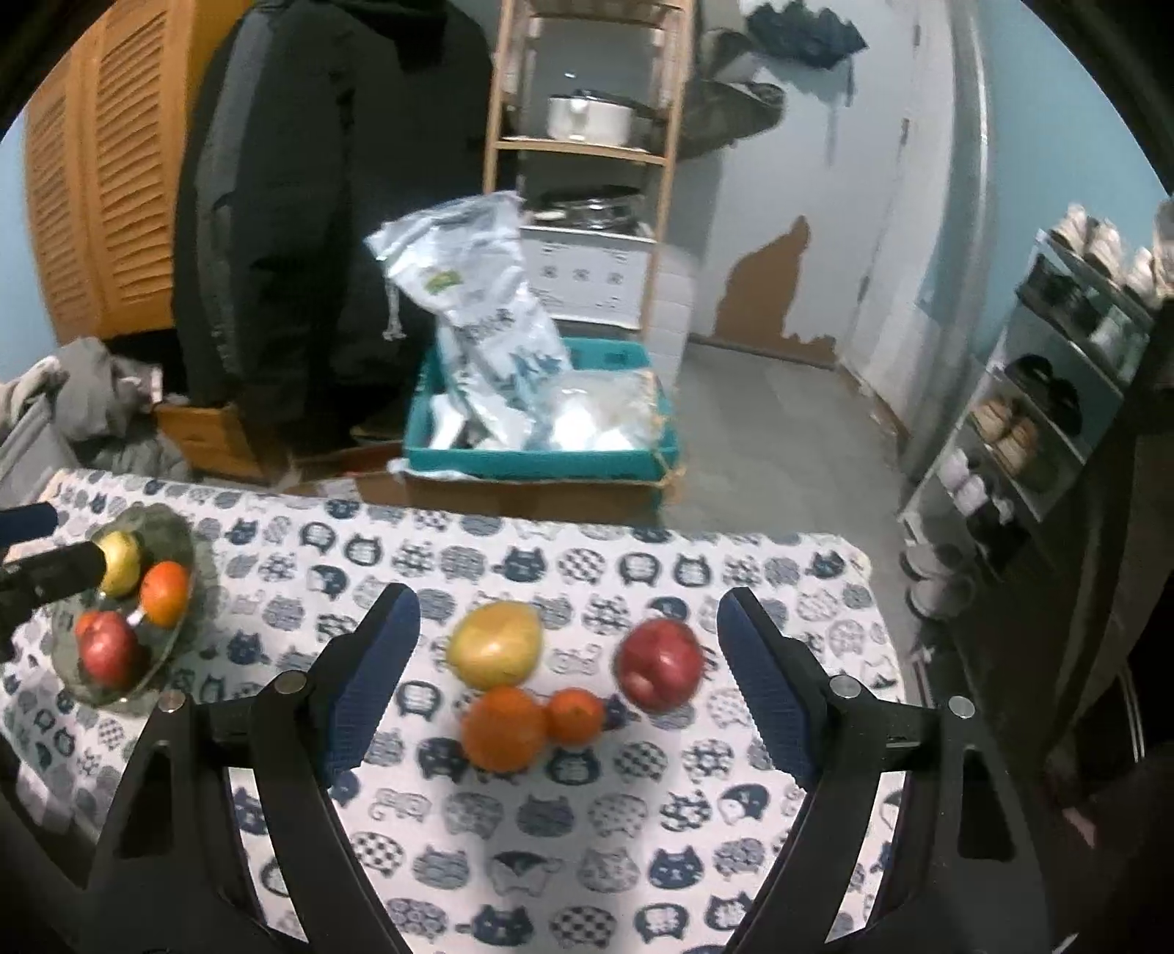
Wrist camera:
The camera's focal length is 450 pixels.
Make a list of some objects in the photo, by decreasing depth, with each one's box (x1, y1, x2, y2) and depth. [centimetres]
- shoe: [902, 544, 970, 579]; 86.2 cm
- teal plastic bin: [404, 338, 679, 482]; 74.4 cm
- black jacket: [174, 0, 491, 424]; 42.2 cm
- red apple: [613, 619, 704, 715]; 29.8 cm
- yellow fruit: [447, 601, 542, 690]; 29.7 cm
- orange fruit: [546, 688, 605, 746]; 28.7 cm
- orange fruit: [461, 686, 547, 773]; 26.2 cm

